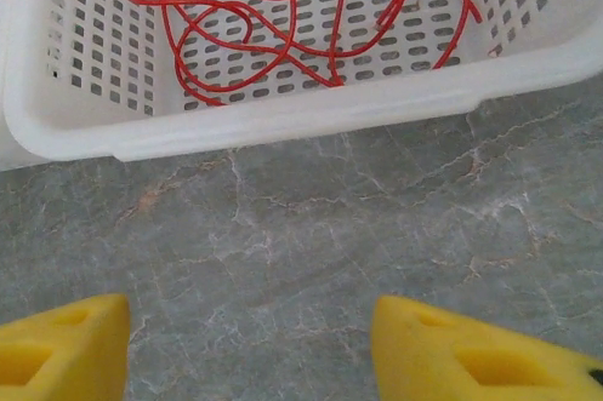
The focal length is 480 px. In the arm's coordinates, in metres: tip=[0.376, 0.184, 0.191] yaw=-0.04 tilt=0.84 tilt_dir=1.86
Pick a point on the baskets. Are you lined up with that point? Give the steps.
Baskets: pixel (259, 127)
Spot straight below the gripper: (362, 307)
Offset right in the picture ≈ -0.021 m
Offset up in the picture ≈ 0.065 m
Picture right, in the arm's axes = (cos(yaw), sin(yaw)) = (cos(-0.04), sin(-0.04)) = (0.999, -0.040)
Picture up, in the arm's axes = (-sin(yaw), cos(yaw)) = (0.040, 0.999)
Move = offset right × picture right + offset up × picture up = -0.021 × (0.999, -0.040) + 0.065 × (0.040, 0.999) = (-0.018, 0.066) m
New position = tip + move = (0.376, 0.184) + (-0.018, 0.066) = (0.358, 0.250) m
Length of the move = √((-0.018)² + 0.066²) = 0.068 m
Lined up (within 0.02 m)? 0.068 ≥ 0.02, so no
